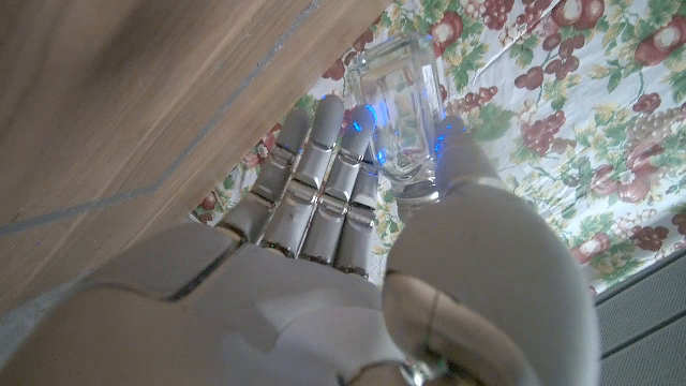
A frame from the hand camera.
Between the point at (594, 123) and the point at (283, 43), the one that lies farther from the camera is the point at (594, 123).
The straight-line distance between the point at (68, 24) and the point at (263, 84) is 234 millimetres.
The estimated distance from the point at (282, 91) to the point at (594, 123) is 652 millimetres.
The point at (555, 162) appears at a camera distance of 544 millimetres.
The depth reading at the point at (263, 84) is 347 millimetres.
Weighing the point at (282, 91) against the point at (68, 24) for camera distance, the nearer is the point at (68, 24).
